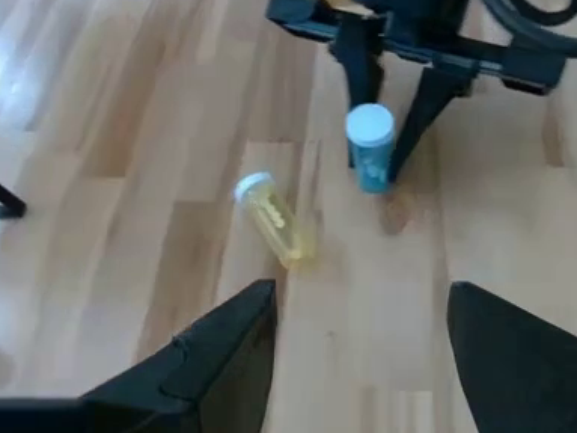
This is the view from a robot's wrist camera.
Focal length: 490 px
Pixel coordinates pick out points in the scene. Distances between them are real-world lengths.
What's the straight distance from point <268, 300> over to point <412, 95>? 11.5 in
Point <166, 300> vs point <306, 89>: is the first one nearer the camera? yes
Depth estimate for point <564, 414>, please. 2.5 in
